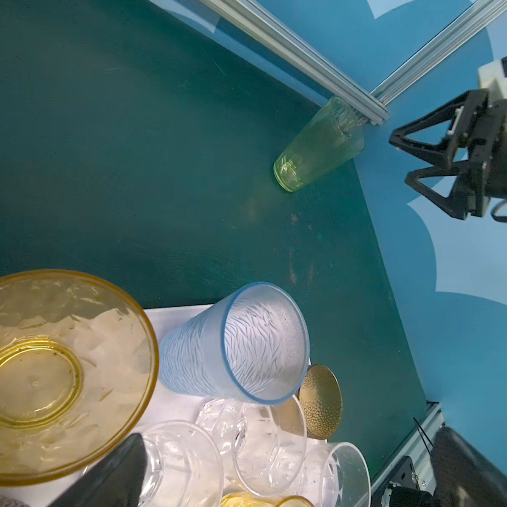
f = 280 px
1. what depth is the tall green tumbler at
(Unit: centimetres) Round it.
41 centimeters
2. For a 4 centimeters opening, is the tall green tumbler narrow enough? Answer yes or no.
No
